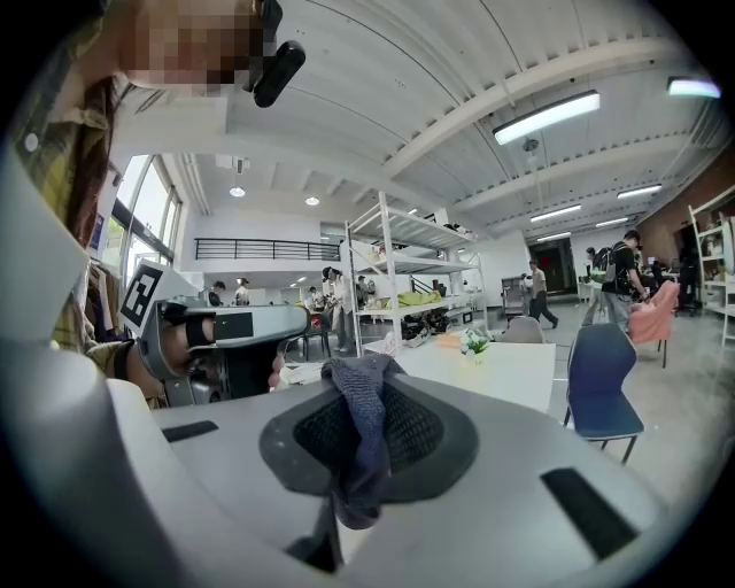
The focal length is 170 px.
From where this photo was taken, how far away is the spot at pixel (501, 368)?
A) 1.0 meters
B) 0.6 meters
C) 0.4 meters
D) 0.3 meters
Answer:
B) 0.6 meters
How far does the spot at pixel (264, 146) lie from the point of view of this shot?
A) 1.2 meters
B) 0.8 meters
Answer:
A) 1.2 meters
Which is at a greater distance from the camera, the spot at pixel (325, 255) or the spot at pixel (442, 323)?
A) the spot at pixel (325, 255)
B) the spot at pixel (442, 323)
Answer:
A) the spot at pixel (325, 255)
